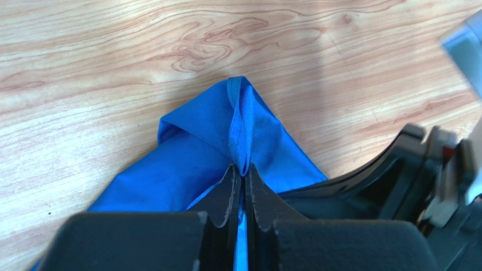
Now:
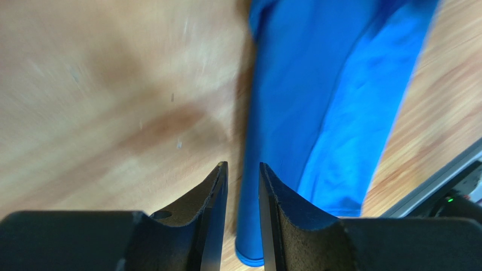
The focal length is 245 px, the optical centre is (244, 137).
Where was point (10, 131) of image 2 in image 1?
out of view
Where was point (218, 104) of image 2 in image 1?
hidden
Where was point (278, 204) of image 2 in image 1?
on the gripper
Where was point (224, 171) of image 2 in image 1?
on the gripper
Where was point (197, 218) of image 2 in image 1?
on the gripper
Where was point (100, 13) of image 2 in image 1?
out of view
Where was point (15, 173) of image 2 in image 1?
out of view
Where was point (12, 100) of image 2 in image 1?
out of view
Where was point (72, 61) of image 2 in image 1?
out of view
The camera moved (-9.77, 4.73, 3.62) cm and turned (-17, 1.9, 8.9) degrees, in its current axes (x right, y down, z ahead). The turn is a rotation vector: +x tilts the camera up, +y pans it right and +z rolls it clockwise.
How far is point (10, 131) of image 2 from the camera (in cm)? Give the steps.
In image 1: out of view, so can't triangulate
Depth by eye: about 11.3 cm
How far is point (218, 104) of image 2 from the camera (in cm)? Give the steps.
In image 1: hidden, so can't triangulate
Depth by eye: about 15.5 cm
